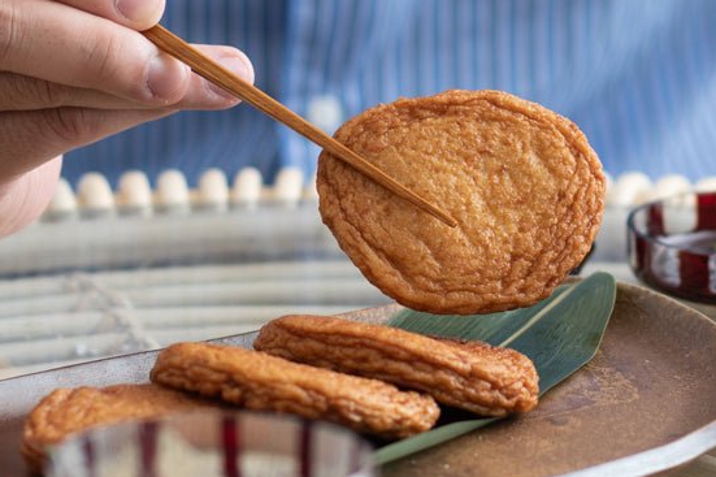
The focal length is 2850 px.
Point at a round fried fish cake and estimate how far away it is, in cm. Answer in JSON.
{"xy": [473, 183], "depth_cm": 89.3}
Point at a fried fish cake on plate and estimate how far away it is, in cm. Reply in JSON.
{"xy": [294, 389], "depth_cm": 77.4}
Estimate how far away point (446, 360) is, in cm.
80.3
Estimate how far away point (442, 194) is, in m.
0.89
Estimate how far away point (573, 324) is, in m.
0.88
